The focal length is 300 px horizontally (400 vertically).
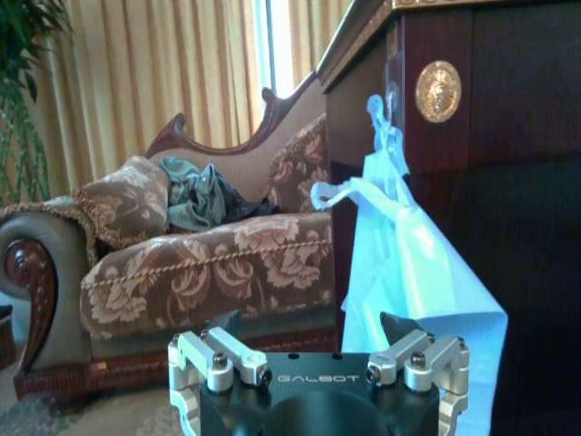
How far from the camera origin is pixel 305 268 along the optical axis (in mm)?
1029

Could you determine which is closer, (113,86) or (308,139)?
(308,139)

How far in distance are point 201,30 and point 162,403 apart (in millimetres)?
2061

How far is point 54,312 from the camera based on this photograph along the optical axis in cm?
105.7

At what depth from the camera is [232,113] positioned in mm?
2436

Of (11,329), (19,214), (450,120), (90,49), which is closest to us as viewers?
(450,120)

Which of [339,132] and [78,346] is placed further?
[78,346]

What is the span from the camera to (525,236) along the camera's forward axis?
0.326 m

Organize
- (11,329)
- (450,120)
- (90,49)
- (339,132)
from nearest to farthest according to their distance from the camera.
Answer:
(450,120)
(339,132)
(11,329)
(90,49)

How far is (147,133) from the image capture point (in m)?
2.436

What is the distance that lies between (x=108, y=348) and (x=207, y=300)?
42.8 cm

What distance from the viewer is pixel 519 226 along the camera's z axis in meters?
0.324

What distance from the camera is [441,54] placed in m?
0.288

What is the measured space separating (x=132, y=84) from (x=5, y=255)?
65.79 inches

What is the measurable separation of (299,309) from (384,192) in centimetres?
76.3

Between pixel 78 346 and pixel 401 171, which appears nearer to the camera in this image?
pixel 401 171

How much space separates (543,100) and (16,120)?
2301mm

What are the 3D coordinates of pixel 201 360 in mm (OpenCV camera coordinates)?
(-44, 49, 140)

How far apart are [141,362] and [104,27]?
212.9cm

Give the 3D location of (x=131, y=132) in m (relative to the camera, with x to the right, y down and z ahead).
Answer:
(-1.350, -0.566, 2.428)

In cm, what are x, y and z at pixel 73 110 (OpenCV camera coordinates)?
(-177.9, -68.1, 234.9)

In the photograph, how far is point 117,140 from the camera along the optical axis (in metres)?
2.428

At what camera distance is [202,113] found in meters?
2.434
